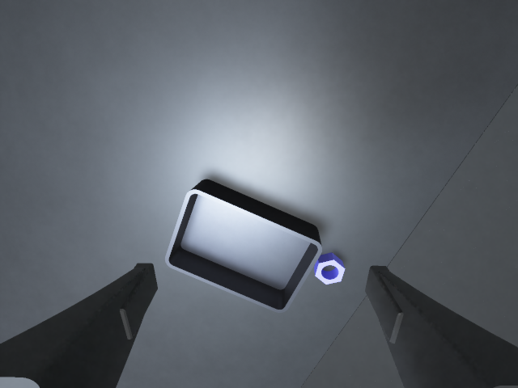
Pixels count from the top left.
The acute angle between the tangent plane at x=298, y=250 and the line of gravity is 90°.
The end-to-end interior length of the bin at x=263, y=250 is 151 mm.
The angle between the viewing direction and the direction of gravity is 20°.
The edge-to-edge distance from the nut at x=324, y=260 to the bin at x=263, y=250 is 13 mm.
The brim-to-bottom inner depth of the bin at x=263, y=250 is 36 mm.
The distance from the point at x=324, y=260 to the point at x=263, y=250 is 77 mm.
